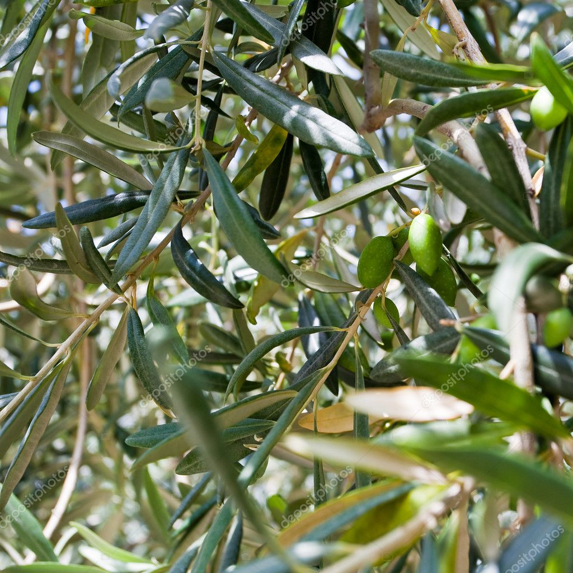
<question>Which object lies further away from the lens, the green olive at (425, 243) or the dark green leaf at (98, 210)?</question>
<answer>The dark green leaf</answer>
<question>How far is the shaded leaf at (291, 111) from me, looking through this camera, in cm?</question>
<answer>30.7 centimetres</answer>
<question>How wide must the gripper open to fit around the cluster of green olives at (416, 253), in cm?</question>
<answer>3.2 centimetres</answer>
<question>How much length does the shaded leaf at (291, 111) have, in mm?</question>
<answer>63 millimetres</answer>
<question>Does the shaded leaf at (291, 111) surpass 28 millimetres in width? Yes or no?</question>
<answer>No</answer>
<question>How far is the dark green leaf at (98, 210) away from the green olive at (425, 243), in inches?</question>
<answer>5.1 inches</answer>
